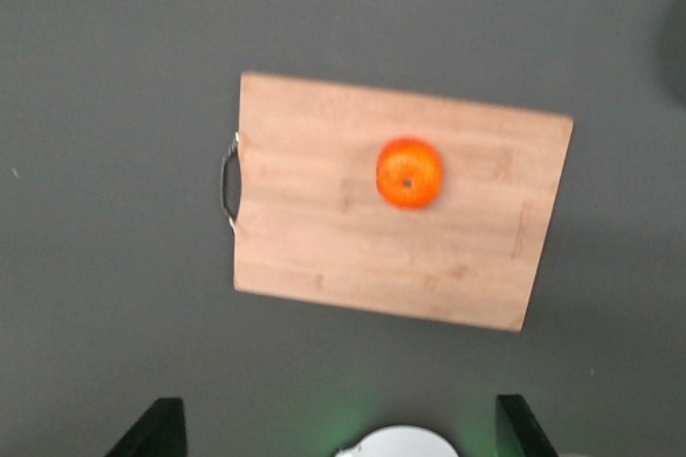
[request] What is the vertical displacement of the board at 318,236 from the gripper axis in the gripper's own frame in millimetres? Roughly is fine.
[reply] Up: 18 millimetres
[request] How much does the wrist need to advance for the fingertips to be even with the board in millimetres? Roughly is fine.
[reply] 417 millimetres
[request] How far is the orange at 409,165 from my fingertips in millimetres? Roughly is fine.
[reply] 349 millimetres
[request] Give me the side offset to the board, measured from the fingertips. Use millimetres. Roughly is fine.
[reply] Left: 52 millimetres
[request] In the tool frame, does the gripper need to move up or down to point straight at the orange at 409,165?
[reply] Up
